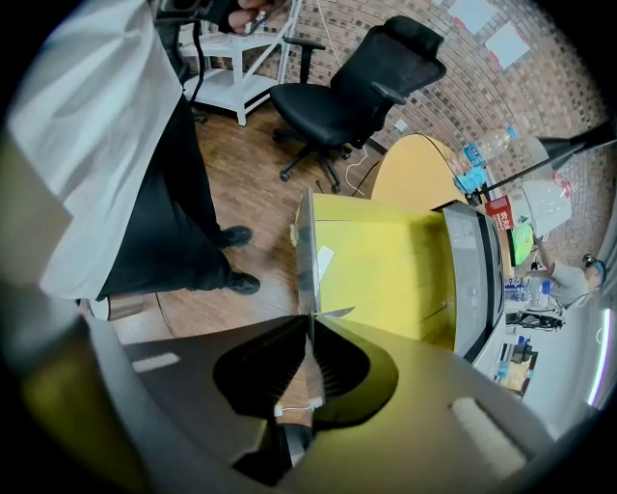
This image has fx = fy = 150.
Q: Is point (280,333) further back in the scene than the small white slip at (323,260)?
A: Nope
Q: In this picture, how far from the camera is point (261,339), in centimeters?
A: It's about 6.2 cm away.
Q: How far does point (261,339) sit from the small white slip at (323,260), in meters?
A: approx 0.099 m
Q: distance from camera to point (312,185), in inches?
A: That's 40.2 in.
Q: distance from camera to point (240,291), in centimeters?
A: Point (240,291) sits about 72.5 cm away.
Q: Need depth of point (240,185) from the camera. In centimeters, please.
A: Looks like 88.0 cm.
